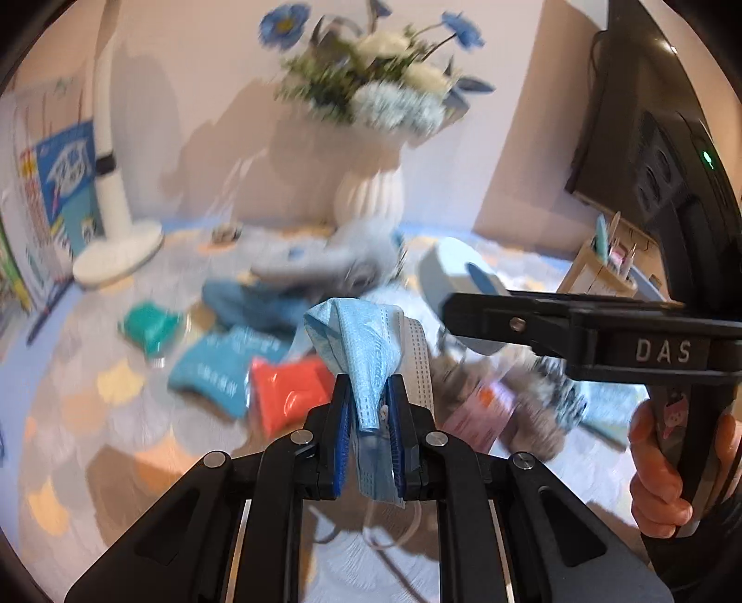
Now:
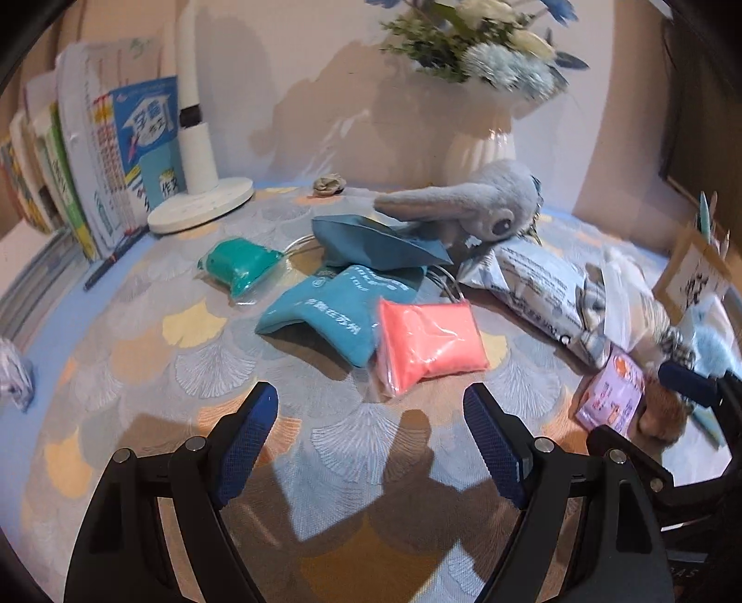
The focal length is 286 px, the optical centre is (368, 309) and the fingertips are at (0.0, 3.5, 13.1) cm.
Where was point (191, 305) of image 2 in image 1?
[116, 365]
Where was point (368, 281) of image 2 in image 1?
[246, 344]
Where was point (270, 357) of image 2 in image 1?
[180, 409]
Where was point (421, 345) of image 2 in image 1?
[282, 400]
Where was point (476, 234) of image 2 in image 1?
[340, 290]
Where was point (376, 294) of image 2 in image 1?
[250, 358]
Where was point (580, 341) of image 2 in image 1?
[442, 378]
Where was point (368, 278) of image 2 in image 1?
[246, 340]
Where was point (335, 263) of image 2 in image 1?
[225, 321]
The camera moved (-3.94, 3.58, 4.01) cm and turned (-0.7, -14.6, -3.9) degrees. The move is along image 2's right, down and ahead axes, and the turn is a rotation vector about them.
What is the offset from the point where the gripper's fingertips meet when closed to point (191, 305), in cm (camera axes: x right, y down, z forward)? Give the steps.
In image 1: (116, 365)
Lens distortion: too large to triangulate
Depth by eye ≈ 18.8 cm
Right of the camera ≈ -13.5 cm
Down from the camera ≈ -0.3 cm
From the fingertips = (right, down, depth) − fingertips = (-13.5, -0.3, 18.8) − (0.0, 3.5, 13.1) = (-13.5, -3.8, 5.7) cm
Would the fingertips close on that exact spot? no
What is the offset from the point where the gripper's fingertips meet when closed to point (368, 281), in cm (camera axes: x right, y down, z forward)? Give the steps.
In image 1: (246, 344)
Lens distortion: small
Corrected for the turn = (246, 344) rotated by (0.7, 14.6, 3.9) degrees = (324, 333)
Parallax in y = 333 − 281 = 52 px
Pixels from centre = 333 − 309 = 24 px
Depth = (focal length × move down − pixels from centre × move ahead) / parallax = (286 × 3.58 − 24 × 4.01) / 52 = (1023.88 − 96.24) / 52 = 927.64 / 52 = 17.8 cm
Right of the camera = (x − centre x) × depth / focal length = (368 − 368) × 17.8 / 286 = 0.0 cm
Down from the camera = (y − centre y) × depth / focal length = (281 − 309) × 17.8 / 286 = -1.7 cm
From the fingertips = (right, down, depth) − fingertips = (0.0, -1.7, 17.8) − (0.0, 3.5, 13.1) = (0.0, -5.2, 4.7) cm
Would the fingertips close on that exact spot? no
